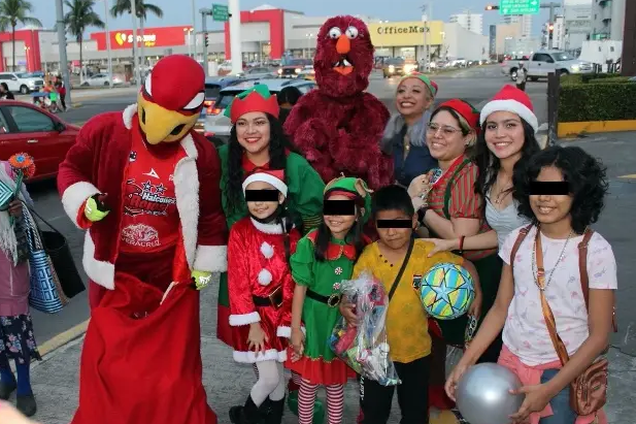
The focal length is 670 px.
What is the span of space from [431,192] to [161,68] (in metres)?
1.44

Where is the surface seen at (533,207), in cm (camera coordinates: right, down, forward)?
(81, -2, 253)

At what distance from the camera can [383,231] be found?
3052 millimetres

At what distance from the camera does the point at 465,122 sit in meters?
3.39

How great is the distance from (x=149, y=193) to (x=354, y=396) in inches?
69.7

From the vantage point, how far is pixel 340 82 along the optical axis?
4103 millimetres

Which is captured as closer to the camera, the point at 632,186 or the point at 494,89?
the point at 632,186

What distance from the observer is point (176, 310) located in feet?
11.1

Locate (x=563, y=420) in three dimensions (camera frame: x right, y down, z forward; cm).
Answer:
(94, 79, 256)

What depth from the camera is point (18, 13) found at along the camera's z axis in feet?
223

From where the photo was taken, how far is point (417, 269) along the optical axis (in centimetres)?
309

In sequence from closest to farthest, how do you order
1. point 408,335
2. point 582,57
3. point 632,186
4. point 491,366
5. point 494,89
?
point 491,366
point 408,335
point 632,186
point 494,89
point 582,57

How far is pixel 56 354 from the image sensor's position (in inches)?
184

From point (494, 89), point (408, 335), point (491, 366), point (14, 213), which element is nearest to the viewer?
point (491, 366)

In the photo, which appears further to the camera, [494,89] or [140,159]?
[494,89]

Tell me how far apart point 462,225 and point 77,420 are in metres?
2.10

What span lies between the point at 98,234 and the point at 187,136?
66cm

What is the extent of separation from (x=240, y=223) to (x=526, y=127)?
143 cm

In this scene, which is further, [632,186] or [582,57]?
[582,57]

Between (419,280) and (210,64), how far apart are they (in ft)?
198

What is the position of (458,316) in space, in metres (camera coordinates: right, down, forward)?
(0.61, 0.46, 2.94)

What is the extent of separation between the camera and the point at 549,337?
2.53 metres

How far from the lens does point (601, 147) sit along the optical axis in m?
13.8
